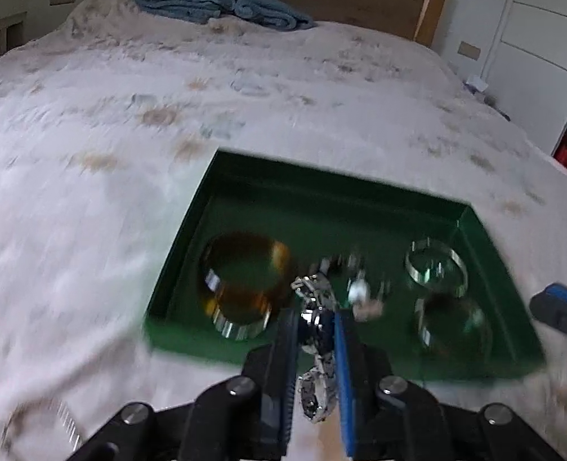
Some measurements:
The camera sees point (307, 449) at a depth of 6.7 in.
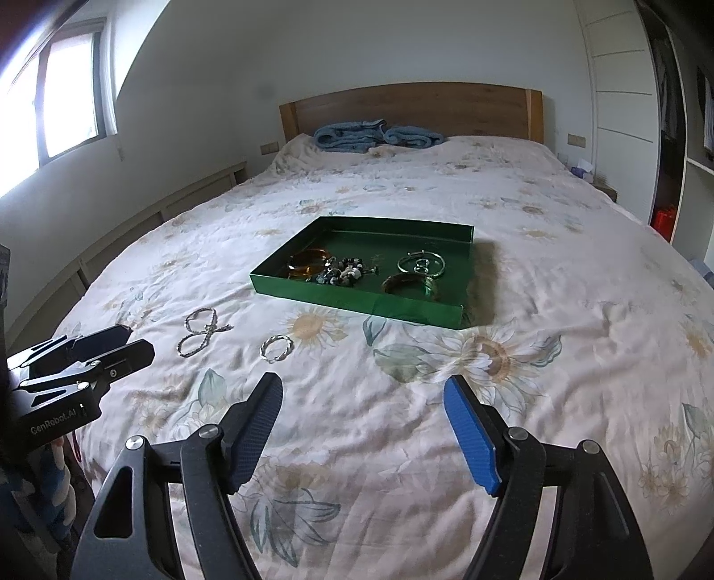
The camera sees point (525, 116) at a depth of 50.2 in.
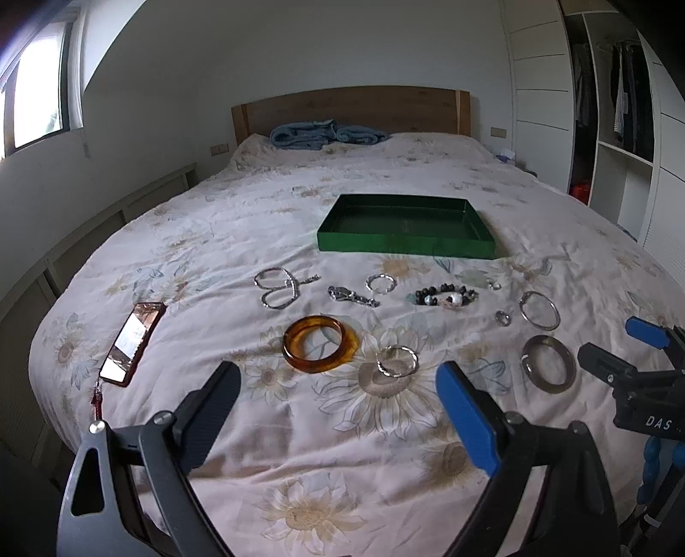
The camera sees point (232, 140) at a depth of 70.2 in.
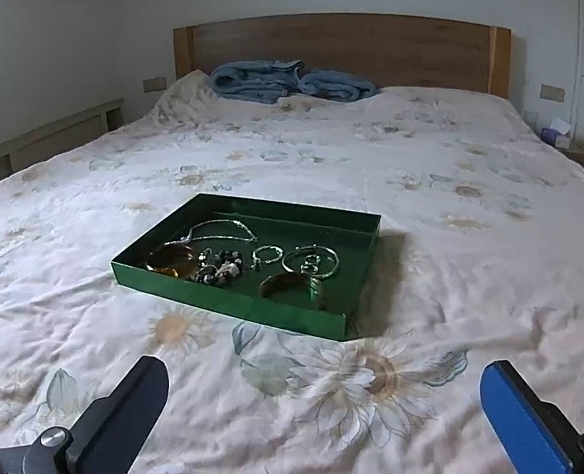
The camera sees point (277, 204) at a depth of 21.9 in.
